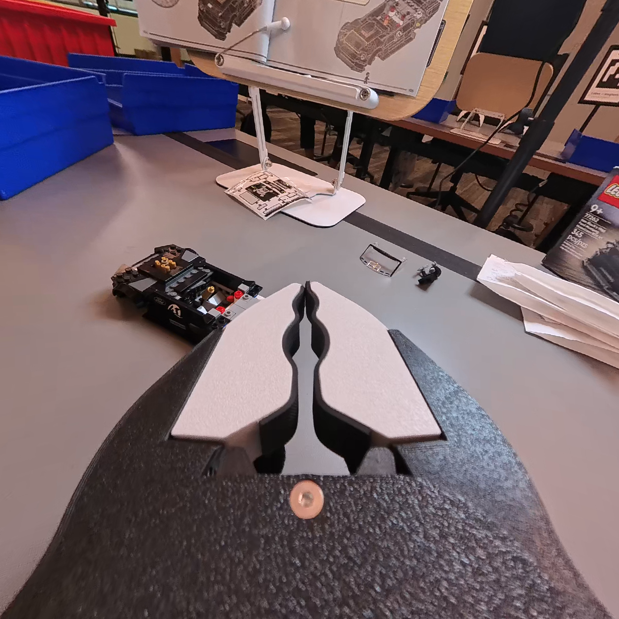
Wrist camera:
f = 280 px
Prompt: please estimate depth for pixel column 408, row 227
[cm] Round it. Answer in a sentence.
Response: Pixel column 408, row 227 appears at a camera distance of 45 cm.

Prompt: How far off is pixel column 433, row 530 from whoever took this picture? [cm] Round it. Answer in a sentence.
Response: From the lens, pixel column 433, row 530 is about 5 cm away.

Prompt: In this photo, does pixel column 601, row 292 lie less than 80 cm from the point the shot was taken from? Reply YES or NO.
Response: YES

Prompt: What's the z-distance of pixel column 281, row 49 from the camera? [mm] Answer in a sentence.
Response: Seen from the camera, pixel column 281, row 49 lies at a depth of 328 mm.

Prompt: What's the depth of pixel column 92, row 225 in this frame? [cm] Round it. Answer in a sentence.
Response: Looking through the camera, pixel column 92, row 225 is about 32 cm away.

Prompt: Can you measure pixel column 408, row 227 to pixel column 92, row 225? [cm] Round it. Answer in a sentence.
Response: The segment joining pixel column 408, row 227 and pixel column 92, row 225 has a length of 43 cm.

